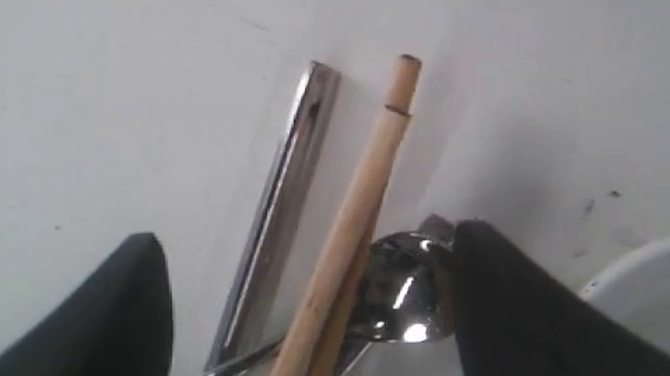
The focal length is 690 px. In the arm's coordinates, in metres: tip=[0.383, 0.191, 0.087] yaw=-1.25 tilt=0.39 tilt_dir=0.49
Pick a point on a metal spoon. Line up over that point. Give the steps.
Metal spoon: at (406, 294)
Going straight down, the gripper lands at: (308, 250)
Error right in the image: about 0.027 m
Error up in the image: about -0.009 m
Image right, in the arm's axes = (cos(yaw), sin(yaw)) = (cos(-1.25), sin(-1.25)) = (0.315, -0.949)
Image up, in the arm's axes = (-sin(yaw), cos(yaw)) = (0.949, 0.315)
Move = error right * image right + error up * image up = 0.027 * (0.315, -0.949) + (-0.009) * (0.949, 0.315) = (0.000, -0.028) m
Target = tip + move = (0.383, 0.191) + (0.000, -0.028) = (0.383, 0.163) m
Distance to move = sqrt(0.000^2 + (-0.028)^2) = 0.028 m
Lined up before the move (within 0.02 m)? 0.028 >= 0.02, so no
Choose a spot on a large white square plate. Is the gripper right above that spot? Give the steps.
Large white square plate: at (669, 281)
Going straight down, the gripper lands at: (308, 250)
Error right in the image: about 0.097 m
Error up in the image: about -0.005 m
Image right, in the arm's axes = (cos(yaw), sin(yaw)) = (cos(-1.25), sin(-1.25)) = (0.315, -0.949)
Image up, in the arm's axes = (-sin(yaw), cos(yaw)) = (0.949, 0.315)
Move = error right * image right + error up * image up = 0.097 * (0.315, -0.949) + (-0.005) * (0.949, 0.315) = (0.026, -0.094) m
Target = tip + move = (0.383, 0.191) + (0.026, -0.094) = (0.409, 0.097) m
Distance to move = sqrt(0.026^2 + (-0.094)^2) = 0.098 m
Lined up (within 0.02 m)? 0.098 >= 0.02, so no
